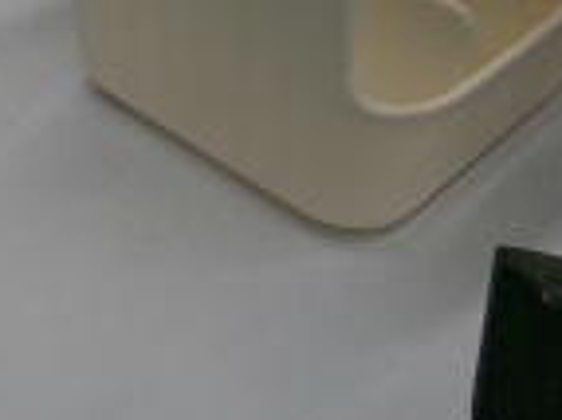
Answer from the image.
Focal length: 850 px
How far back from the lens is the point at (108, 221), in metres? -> 0.247
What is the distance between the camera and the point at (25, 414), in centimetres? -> 19.6
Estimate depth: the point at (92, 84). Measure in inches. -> 11.7
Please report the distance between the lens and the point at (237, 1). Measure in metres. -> 0.214
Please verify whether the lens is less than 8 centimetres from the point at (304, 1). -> no
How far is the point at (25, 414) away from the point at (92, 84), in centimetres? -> 13.7
